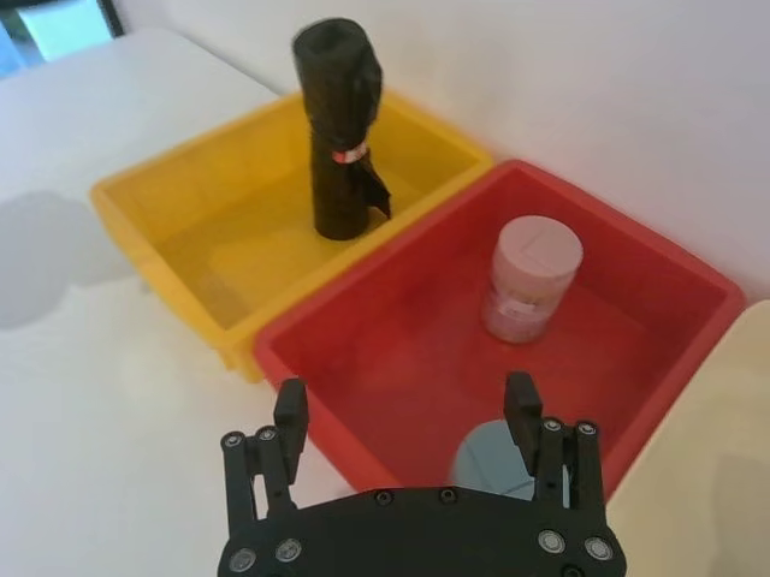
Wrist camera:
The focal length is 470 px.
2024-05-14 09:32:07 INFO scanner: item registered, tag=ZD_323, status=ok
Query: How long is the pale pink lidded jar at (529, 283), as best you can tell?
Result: 8.8 cm
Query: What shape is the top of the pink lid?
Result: Round, like a circle
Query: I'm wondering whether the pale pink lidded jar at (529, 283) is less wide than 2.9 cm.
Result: No
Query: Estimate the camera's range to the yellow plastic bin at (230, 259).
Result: 37.6 cm
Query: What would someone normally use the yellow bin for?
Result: It is normally used for storing or sorting items.
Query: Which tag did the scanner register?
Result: ZD_323
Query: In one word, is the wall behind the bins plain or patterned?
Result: Plain
